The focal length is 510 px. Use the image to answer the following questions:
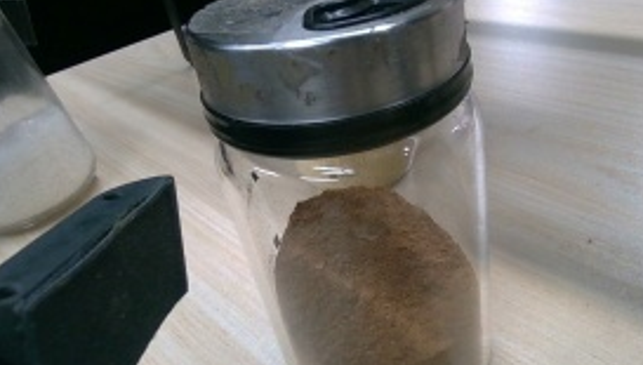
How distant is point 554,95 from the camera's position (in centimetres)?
26.6

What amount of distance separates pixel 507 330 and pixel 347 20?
0.115 metres

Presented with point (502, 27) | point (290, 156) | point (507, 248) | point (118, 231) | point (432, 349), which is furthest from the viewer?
point (502, 27)

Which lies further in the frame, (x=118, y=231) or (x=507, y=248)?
(x=507, y=248)

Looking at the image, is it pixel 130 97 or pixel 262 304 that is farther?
pixel 130 97

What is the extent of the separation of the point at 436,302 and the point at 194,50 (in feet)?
0.239

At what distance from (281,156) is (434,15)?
3.6cm

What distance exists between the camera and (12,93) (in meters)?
0.243

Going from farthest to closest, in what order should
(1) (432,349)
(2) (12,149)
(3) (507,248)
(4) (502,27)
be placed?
(4) (502,27) > (2) (12,149) > (3) (507,248) > (1) (432,349)

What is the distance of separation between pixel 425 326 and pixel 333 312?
0.022 m

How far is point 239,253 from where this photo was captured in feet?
0.702

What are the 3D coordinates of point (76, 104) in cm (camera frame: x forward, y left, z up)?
(39.6, 17.9, 5.8)

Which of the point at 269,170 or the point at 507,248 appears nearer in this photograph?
the point at 269,170

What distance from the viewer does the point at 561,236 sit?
0.181 meters

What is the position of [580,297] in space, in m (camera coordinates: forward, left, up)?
(0.158, -0.083, -0.037)

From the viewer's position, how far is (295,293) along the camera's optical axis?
0.114 metres

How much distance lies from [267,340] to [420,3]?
4.98 inches

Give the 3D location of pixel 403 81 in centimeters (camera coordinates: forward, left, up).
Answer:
(8.4, -1.4, 1.7)

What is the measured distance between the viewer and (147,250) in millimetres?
75

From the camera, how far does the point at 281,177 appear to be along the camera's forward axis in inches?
3.75

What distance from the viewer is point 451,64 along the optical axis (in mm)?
90

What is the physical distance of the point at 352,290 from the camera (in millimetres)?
108

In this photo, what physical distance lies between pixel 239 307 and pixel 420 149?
0.119 meters
